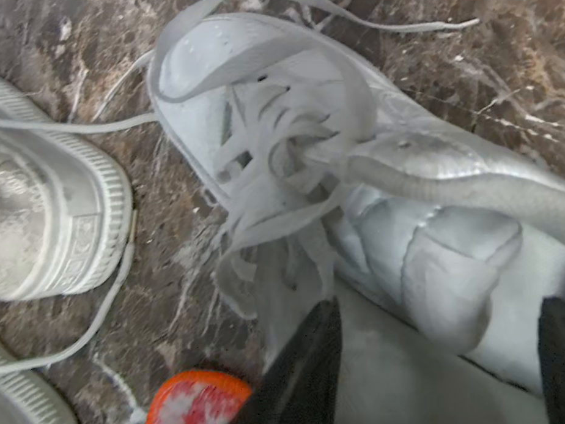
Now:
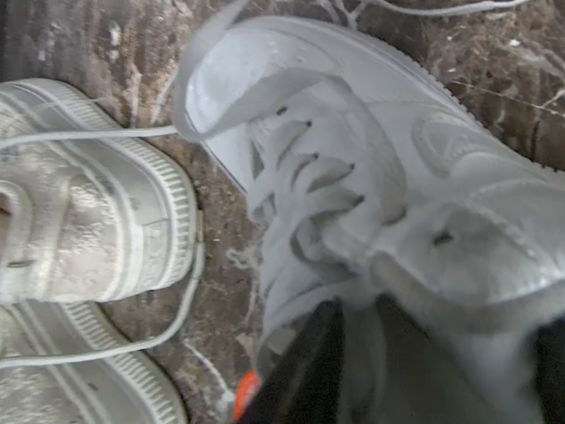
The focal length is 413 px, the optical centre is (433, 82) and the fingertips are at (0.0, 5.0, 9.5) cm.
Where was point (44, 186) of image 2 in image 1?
out of view
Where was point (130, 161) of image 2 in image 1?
[65, 153]
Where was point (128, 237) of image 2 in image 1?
[56, 227]
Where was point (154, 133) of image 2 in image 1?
[94, 129]
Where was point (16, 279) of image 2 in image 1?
out of view
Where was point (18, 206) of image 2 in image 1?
out of view
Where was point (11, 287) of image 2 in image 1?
out of view
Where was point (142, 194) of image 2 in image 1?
[77, 185]
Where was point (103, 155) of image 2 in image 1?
[35, 145]
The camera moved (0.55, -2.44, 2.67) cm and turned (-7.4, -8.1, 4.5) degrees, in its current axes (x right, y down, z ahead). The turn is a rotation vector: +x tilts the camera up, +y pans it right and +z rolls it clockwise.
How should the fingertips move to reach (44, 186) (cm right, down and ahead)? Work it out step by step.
In image 1: out of view, so can't triangulate
Depth: about 23.3 cm
Right of the camera: about -22.0 cm
Down from the camera: about 5.5 cm
From the fingertips = (right, down, depth) - fingertips = (-22.0, 5.5, 23.3) - (0.0, 5.0, 9.5) = (-22.0, 0.5, 13.8) cm
Between the fingers? no
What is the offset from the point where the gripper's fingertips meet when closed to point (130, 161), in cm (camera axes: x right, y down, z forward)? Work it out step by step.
In image 1: (65, 153)
Lens distortion: small
Without the rotation = (65, 153) rotated by (7.4, 8.1, -4.5) degrees = (167, 118)
Parallax in y = 118 - 161 = -43 px
Pixels from centre = 118 - 82 = 36 px
Depth = (focal length * move down - pixels from centre * move ahead) / parallax = (413 * (-2.44) - 36 * 2.67) / (-43) = (-1007.72 - 96.12) / (-43) = -1103.84 / (-43) = 25.7 cm
Right of the camera: about -18.8 cm
Down from the camera: about 4.6 cm
From the fingertips = (right, down, depth) - fingertips = (-18.8, 4.6, 25.7) - (0.0, 5.0, 9.5) = (-18.8, -0.4, 16.2) cm
Between the fingers? no
